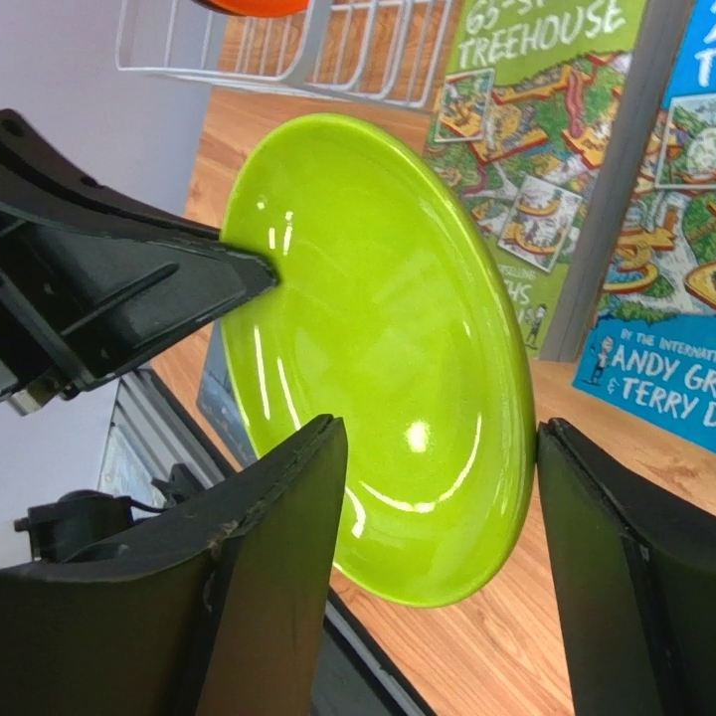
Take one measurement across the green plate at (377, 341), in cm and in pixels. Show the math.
Physical size ≈ 14.4 cm
Edge pixels: (295, 119), (456, 601)
Size in pixels = √((456 - 295)² + (601 - 119)²) = 508 px
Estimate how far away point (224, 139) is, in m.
0.63
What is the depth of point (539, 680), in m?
0.33
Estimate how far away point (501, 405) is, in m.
0.15
